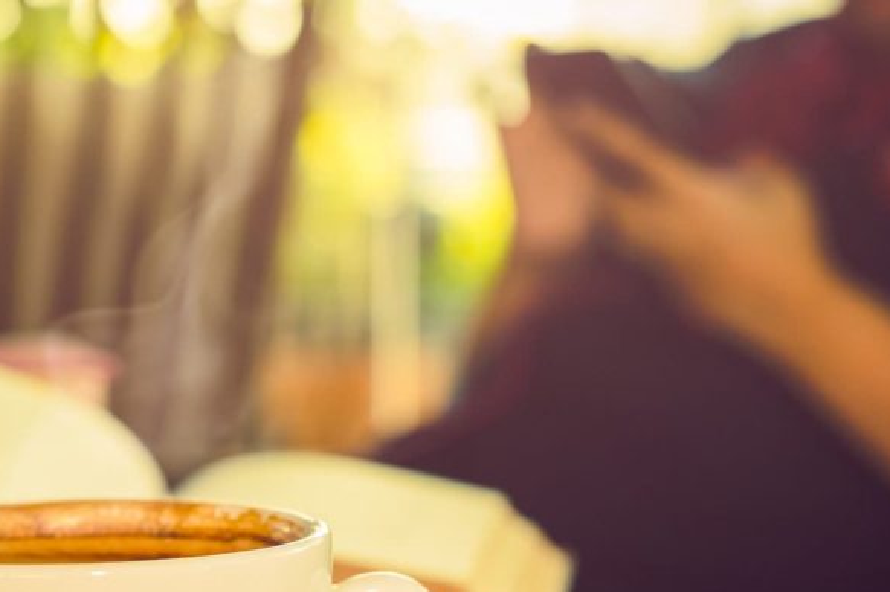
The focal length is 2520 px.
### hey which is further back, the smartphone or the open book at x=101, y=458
the smartphone

